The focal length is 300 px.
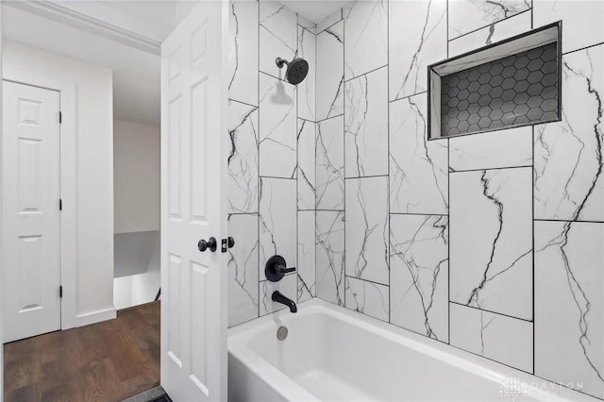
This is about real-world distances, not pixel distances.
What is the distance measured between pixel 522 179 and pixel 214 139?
1.27 meters

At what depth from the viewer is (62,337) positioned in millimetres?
2412

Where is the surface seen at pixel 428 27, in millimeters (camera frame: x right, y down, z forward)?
(627, -856, 1464)

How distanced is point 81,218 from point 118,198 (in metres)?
2.30

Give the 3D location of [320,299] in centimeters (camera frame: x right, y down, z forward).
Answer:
(13, 68, 204)

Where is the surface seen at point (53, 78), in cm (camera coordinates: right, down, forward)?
(-212, -104, 252)

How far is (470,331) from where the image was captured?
1.35 meters

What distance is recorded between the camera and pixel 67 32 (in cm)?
221

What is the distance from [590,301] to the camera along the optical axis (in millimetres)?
1050

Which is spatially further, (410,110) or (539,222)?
(410,110)

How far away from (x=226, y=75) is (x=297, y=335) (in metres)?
1.49

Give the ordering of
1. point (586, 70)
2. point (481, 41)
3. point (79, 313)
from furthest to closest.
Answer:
point (79, 313) > point (481, 41) > point (586, 70)

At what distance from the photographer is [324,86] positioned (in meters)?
2.00

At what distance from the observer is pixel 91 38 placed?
2.29m

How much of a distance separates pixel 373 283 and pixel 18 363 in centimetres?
245

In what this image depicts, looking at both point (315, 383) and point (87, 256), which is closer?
point (315, 383)

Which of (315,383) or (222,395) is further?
(315,383)

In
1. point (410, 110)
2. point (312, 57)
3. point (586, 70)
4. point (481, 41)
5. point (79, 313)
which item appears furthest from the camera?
point (79, 313)

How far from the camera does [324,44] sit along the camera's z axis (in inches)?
79.0

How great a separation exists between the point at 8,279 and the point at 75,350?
2.60ft

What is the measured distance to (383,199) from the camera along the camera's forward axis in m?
1.67

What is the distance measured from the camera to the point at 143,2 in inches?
62.8

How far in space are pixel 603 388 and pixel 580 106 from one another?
1.00 m
